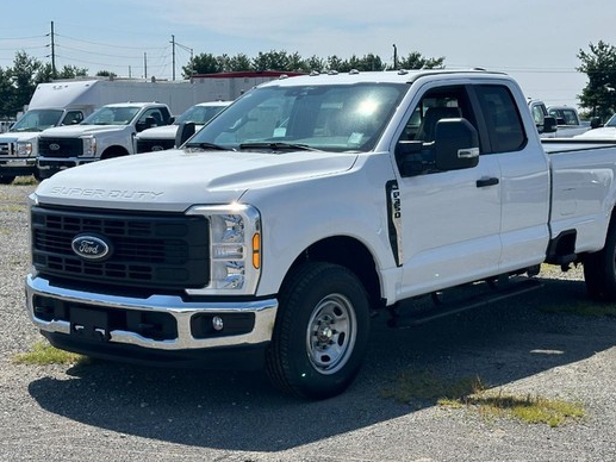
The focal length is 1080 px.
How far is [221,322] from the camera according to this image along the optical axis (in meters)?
6.30

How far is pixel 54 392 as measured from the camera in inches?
279

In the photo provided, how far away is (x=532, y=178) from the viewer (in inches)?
340

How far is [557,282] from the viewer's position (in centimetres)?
1143

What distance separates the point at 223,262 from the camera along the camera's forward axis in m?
6.29

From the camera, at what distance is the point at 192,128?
9025mm

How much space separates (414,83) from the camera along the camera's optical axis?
7.84 metres

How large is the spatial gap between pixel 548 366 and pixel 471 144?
1.72 m

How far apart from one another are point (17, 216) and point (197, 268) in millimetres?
12997

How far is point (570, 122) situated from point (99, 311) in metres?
24.6

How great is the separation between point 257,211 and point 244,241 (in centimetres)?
19

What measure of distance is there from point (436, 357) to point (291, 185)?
219cm

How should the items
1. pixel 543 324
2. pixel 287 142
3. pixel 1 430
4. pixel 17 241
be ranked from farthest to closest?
pixel 17 241, pixel 543 324, pixel 287 142, pixel 1 430

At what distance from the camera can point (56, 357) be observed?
7896mm

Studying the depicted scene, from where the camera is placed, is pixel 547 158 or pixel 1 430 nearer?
pixel 1 430

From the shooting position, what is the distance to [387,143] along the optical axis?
735 cm

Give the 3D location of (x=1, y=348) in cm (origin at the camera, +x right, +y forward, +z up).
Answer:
(-232, 830, -89)

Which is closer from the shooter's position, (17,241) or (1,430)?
(1,430)

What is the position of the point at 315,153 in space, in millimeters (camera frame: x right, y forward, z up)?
(48, 7308, 526)

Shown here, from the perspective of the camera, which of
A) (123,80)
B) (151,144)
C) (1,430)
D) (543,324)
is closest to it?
(1,430)

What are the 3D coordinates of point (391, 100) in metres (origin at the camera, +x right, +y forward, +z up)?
(0.59, 7.69, 0.93)

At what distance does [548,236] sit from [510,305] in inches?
58.6
